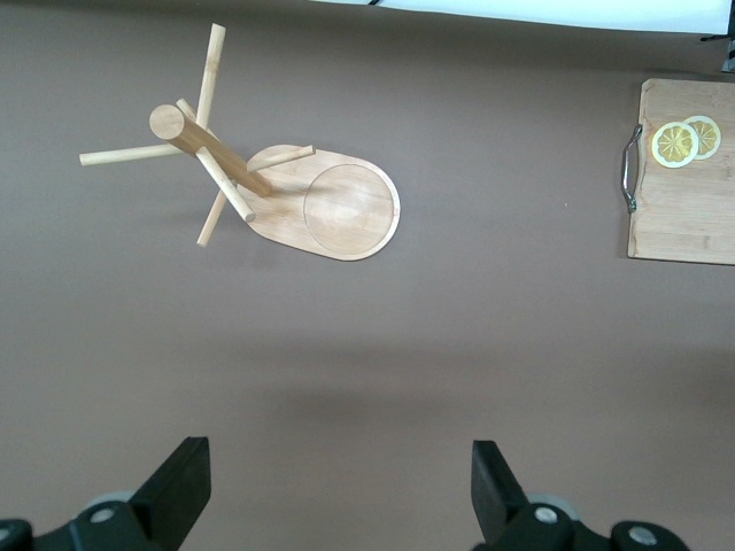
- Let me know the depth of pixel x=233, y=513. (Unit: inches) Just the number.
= 24.1
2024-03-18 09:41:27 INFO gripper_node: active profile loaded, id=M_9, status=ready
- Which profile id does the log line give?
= M_9
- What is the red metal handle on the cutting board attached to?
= The handle is silver, on the board's left edge.
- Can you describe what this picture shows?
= A wooden rack with several pegs on an oval base lies on a grey surface, with a cutting board holding lemon slices at the right and two black gripper parts along the bottom edge.
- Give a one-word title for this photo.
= Woodware
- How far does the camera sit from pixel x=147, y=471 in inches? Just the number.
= 24.0
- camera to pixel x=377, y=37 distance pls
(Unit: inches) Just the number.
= 23.2
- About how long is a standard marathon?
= About 42.2 kilometres
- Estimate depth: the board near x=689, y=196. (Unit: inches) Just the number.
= 23.0
